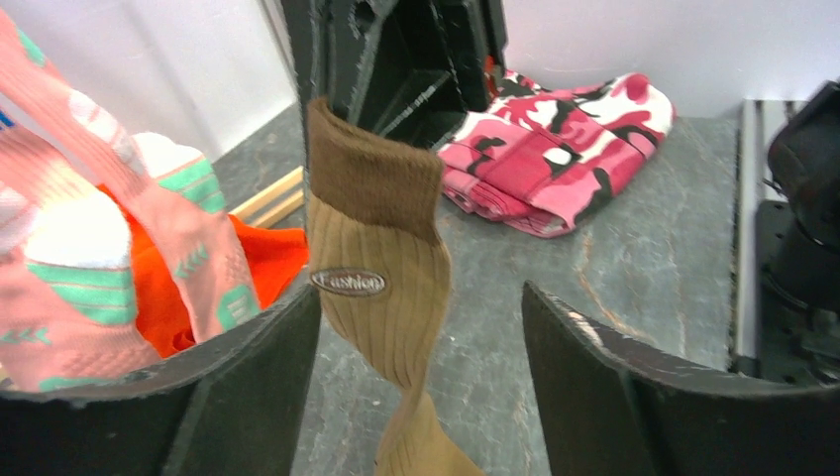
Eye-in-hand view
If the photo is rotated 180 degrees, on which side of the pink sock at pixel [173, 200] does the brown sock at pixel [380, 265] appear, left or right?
Left.
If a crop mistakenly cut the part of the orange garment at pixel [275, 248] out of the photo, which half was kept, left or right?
Right.
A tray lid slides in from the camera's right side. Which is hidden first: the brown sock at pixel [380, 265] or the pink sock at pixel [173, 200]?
The brown sock.
